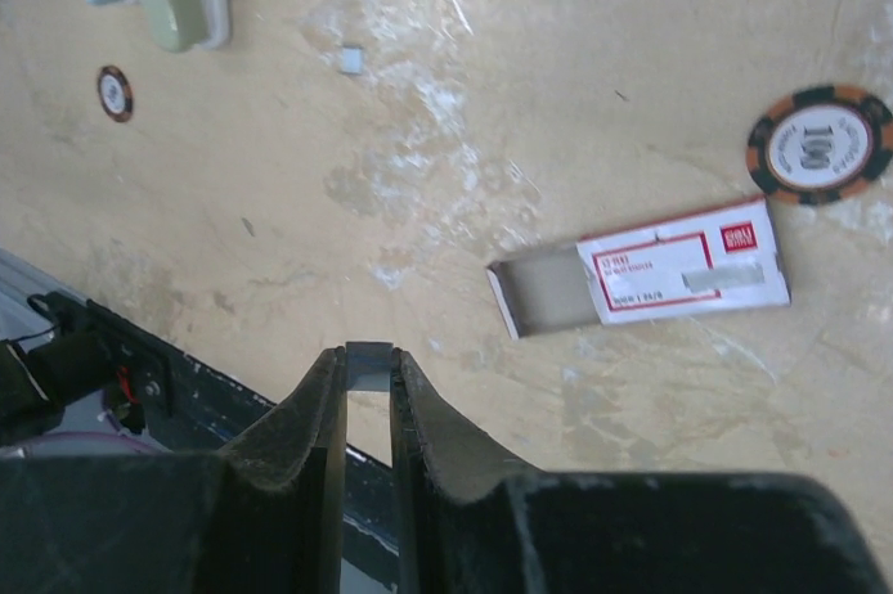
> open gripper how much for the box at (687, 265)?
roughly 39 mm
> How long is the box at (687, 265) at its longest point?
roughly 110 mm
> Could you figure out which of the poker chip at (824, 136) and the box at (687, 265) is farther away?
the box
